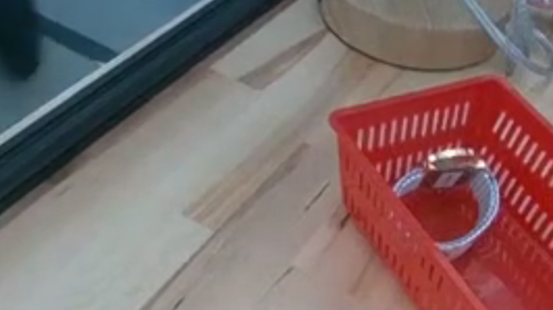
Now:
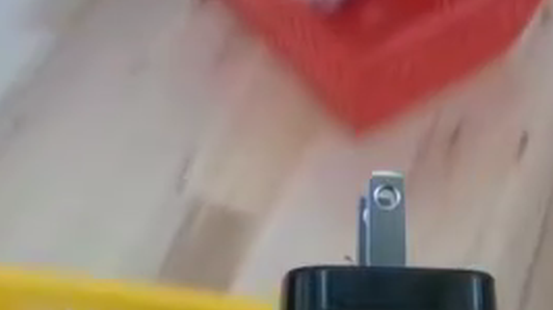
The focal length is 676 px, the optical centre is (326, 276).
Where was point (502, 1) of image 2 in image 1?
out of view
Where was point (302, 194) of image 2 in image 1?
out of view
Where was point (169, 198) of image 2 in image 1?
out of view
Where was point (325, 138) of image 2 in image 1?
out of view
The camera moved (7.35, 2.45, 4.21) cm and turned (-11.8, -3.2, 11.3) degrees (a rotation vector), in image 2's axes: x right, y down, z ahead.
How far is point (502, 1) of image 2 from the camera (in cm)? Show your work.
Same point in image 1: out of view, so can't triangulate
Depth ≈ 24.4 cm
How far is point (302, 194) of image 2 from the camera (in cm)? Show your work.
Same point in image 1: out of view, so can't triangulate
Depth ≈ 26.2 cm
